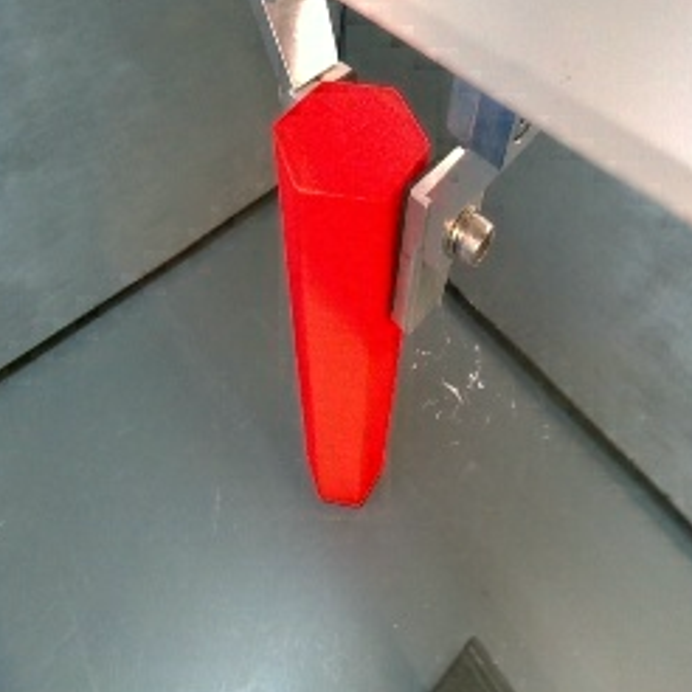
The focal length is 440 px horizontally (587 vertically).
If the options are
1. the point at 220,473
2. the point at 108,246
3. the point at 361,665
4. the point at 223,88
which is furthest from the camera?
the point at 223,88

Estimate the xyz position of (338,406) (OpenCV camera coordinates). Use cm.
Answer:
(-0.3, 1.7, 16.4)

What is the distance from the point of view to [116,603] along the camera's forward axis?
206mm

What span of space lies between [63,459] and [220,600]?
0.364 ft

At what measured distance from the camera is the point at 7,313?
0.256m

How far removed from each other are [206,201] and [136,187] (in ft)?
0.151

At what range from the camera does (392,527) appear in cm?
22.3

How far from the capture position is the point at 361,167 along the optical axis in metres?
0.111

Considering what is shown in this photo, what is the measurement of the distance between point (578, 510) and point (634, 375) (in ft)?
0.197

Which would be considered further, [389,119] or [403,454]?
[403,454]

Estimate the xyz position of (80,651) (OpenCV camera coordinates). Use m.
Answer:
(-0.121, 0.104, 0.196)

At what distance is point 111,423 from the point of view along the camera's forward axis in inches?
9.80

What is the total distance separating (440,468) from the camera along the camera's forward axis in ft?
0.780

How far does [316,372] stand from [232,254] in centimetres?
18.2

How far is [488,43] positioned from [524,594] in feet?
0.644

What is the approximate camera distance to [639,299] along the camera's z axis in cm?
22.9

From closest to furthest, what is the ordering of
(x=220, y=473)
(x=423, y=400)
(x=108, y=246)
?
(x=220, y=473)
(x=423, y=400)
(x=108, y=246)

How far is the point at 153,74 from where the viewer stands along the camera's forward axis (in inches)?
11.21

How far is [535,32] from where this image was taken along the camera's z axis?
0.213 ft

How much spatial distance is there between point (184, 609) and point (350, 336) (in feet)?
0.461

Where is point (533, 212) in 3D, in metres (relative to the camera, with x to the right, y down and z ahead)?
(0.110, -0.059, 0.259)

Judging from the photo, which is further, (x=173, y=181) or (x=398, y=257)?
(x=173, y=181)
